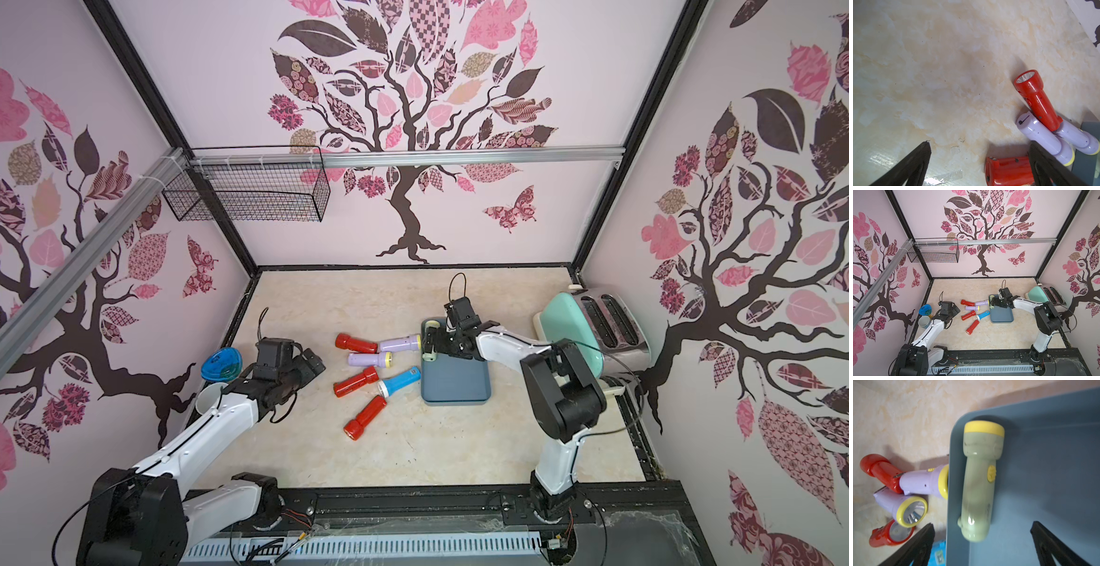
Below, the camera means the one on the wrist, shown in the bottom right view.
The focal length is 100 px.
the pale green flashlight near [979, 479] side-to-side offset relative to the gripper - left 0.2 inches
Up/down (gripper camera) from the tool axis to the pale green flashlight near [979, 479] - up
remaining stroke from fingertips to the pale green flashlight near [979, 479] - 1.2 inches
